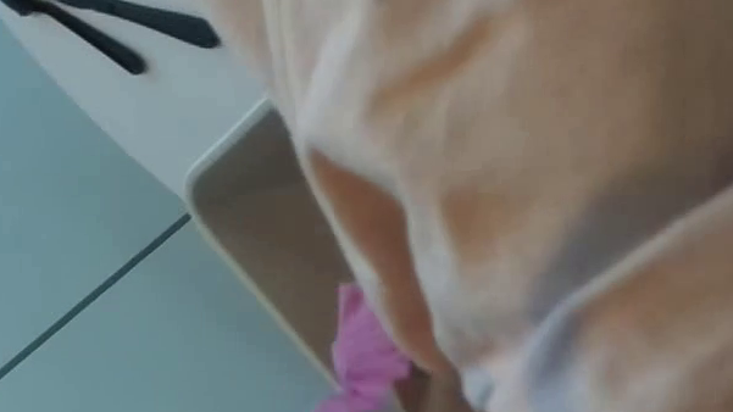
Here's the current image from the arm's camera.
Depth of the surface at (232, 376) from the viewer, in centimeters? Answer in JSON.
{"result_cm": 91}
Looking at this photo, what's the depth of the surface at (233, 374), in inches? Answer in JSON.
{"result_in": 36}
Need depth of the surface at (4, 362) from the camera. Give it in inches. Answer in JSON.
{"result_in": 37}
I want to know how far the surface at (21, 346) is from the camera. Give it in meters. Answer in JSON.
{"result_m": 0.95}
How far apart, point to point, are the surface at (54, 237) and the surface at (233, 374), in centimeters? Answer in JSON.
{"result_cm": 30}
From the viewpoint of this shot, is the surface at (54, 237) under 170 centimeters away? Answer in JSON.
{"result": true}
